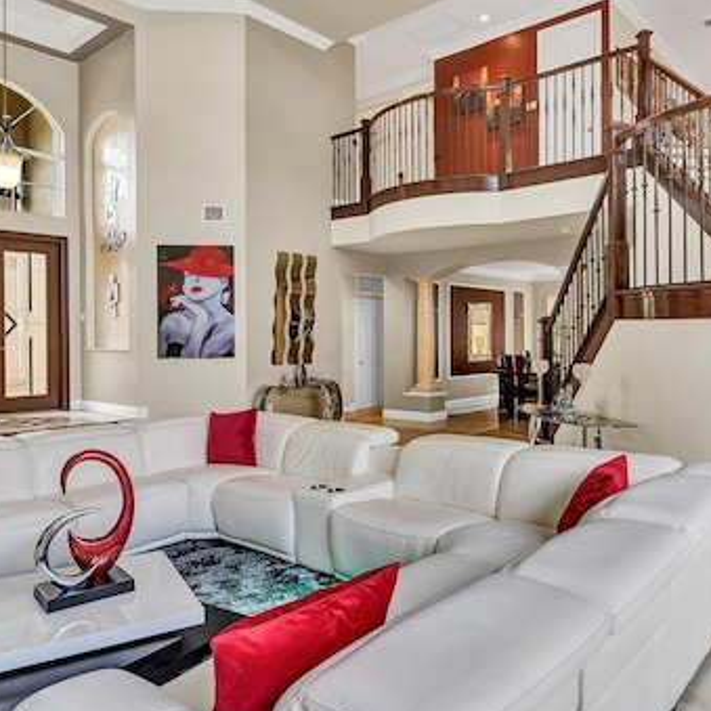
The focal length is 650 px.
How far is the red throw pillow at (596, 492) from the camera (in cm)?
259.2
